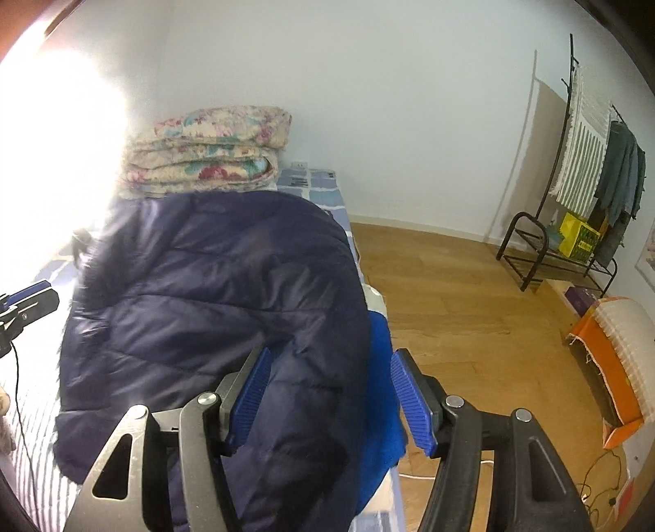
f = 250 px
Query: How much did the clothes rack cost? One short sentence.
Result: The photo can't show what the rack cost.
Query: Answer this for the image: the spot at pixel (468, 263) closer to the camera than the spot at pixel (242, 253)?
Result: No.
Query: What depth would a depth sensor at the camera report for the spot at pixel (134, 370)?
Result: About 13.0 cm.
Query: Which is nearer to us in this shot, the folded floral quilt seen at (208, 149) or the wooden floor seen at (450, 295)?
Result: The folded floral quilt.
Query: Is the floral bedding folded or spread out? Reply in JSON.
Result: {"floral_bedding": "folded"}
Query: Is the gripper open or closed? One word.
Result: Open
